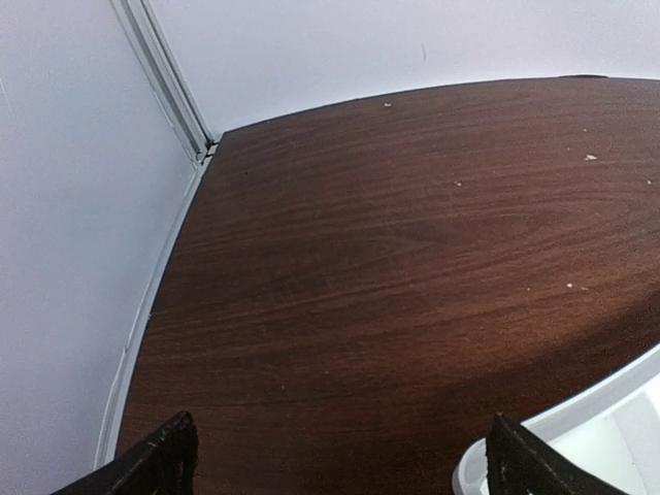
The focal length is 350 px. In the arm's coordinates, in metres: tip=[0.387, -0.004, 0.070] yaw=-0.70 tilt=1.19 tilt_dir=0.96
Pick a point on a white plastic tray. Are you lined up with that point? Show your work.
White plastic tray: at (605, 428)
Going straight down, the gripper lands at: (372, 466)
Error right in the picture ≈ 0.110 m
Error up in the picture ≈ -0.003 m
Picture right, in the arm's axes = (cos(yaw), sin(yaw)) = (cos(-0.70), sin(-0.70)) = (0.765, -0.644)
Picture up, in the arm's axes = (-sin(yaw), cos(yaw)) = (0.644, 0.765)
Move = error right × picture right + error up × picture up = 0.110 × (0.765, -0.644) + (-0.003) × (0.644, 0.765) = (0.082, -0.073) m
Target = tip + move = (0.387, -0.004) + (0.082, -0.073) = (0.469, -0.077) m
Distance to move = √(0.082² + (-0.073)²) = 0.110 m
Lined up (within 0.02 m)? 0.110 ≥ 0.02, so no
